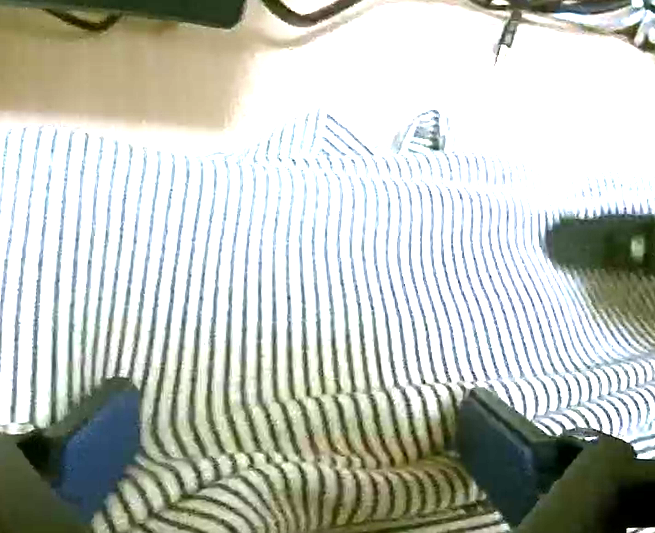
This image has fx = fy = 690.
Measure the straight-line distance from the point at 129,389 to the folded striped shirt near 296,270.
About 6.2 cm.
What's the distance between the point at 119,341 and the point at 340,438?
About 5.8 cm.
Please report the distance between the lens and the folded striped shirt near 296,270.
About 18.1 cm.
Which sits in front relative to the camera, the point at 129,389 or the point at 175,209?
The point at 129,389.
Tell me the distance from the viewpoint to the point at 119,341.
About 15.4 cm.
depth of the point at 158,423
About 15.3 cm.
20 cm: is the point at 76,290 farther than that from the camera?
Nope.
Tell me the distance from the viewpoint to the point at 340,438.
About 16.7 cm.
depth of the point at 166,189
About 17.0 cm.
